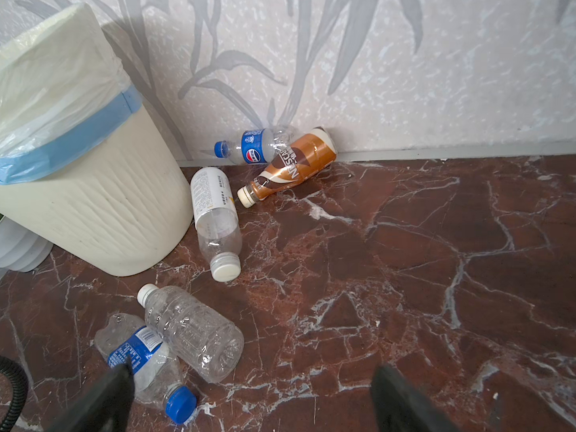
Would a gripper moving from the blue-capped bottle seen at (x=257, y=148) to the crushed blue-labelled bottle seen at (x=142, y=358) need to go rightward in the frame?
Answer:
No
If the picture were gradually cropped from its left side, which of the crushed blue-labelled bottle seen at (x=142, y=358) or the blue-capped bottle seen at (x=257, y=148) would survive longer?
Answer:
The blue-capped bottle
